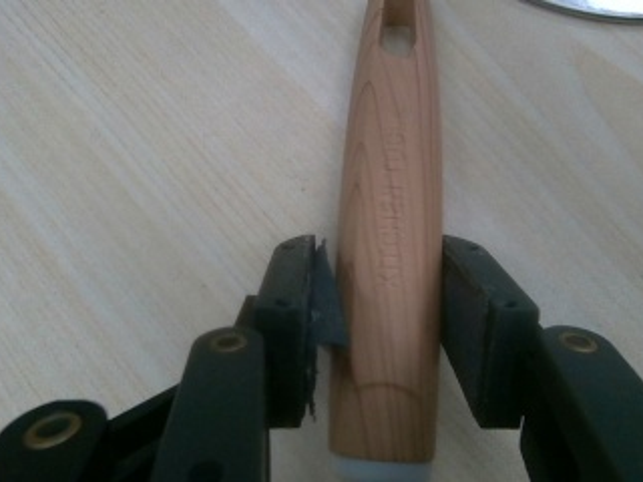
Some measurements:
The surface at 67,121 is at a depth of 5.0 inches.
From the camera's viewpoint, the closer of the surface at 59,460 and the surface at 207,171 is the surface at 59,460.
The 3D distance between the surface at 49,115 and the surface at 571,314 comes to 6.1 inches.
